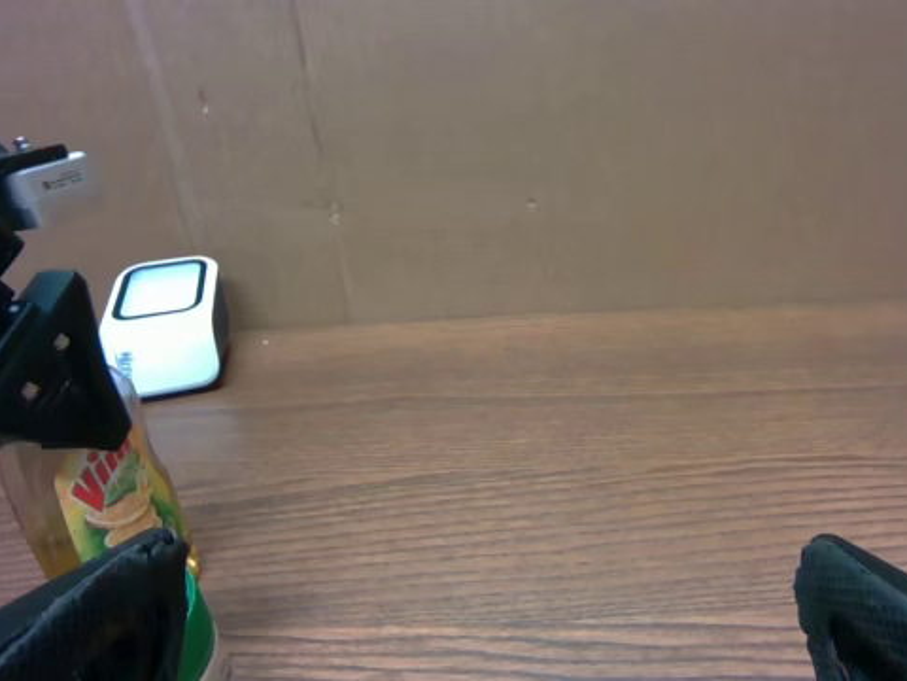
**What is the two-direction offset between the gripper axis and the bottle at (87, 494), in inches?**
6.9 inches left, 3.7 inches down

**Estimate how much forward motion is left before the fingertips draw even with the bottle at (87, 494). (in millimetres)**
roughly 131 millimetres

